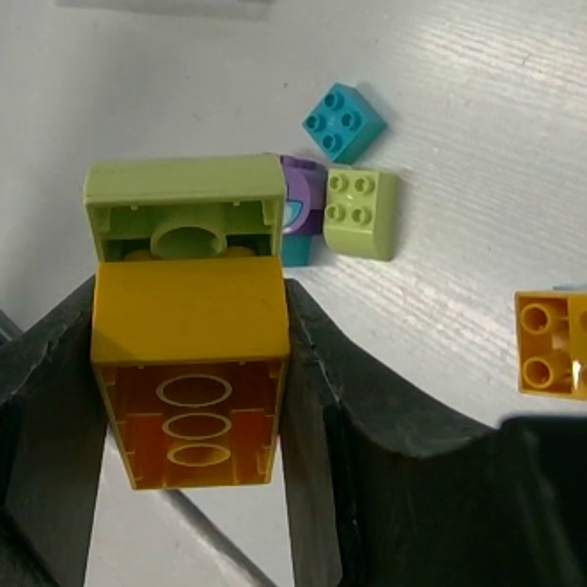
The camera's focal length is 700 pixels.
Guess how far the small teal brick located at (343, 125) is from the lens. Answer in meters.
Answer:
0.370
For a two-finger grasp, how wide is the small teal brick located at (343, 125), in meters?
Answer:
0.034
I'm wondering how far the lime green brick located at (210, 204) is from the small teal brick located at (343, 125). Answer in meters.
Answer:
0.262
What distance separates the lime green brick located at (210, 204) from the camera, in meters?
Answer:
0.121
Can u tell how long the lime green brick located at (210, 204) is
Answer in meters.
Answer:
0.033
